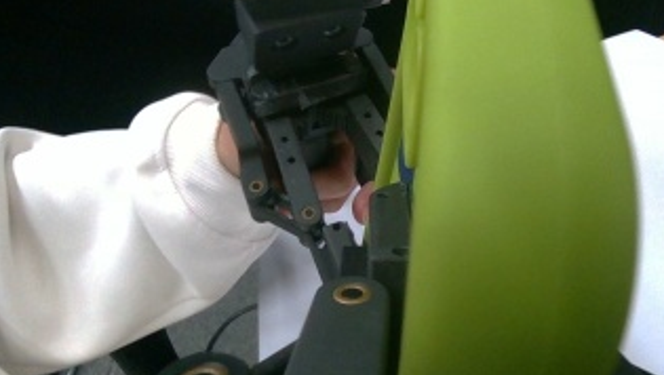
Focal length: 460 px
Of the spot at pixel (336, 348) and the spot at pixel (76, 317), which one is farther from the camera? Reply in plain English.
Comparing the spot at pixel (76, 317) with the spot at pixel (336, 348), the object at greater depth is the spot at pixel (76, 317).

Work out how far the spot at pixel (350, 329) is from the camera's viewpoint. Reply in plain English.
The spot at pixel (350, 329) has a depth from the camera of 2.7 inches.

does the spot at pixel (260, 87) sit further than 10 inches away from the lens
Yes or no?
no

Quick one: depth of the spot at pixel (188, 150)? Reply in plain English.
Seen from the camera, the spot at pixel (188, 150) lies at a depth of 10.4 inches.

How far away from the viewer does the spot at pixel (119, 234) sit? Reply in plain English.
The distance from the camera to the spot at pixel (119, 234) comes out to 12.7 inches.

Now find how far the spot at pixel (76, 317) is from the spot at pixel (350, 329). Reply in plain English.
The 3D distance between the spot at pixel (350, 329) and the spot at pixel (76, 317) comes to 13.3 inches.

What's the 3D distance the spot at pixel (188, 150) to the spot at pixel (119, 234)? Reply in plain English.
Going straight from the spot at pixel (188, 150) to the spot at pixel (119, 234) covers 4.0 inches.

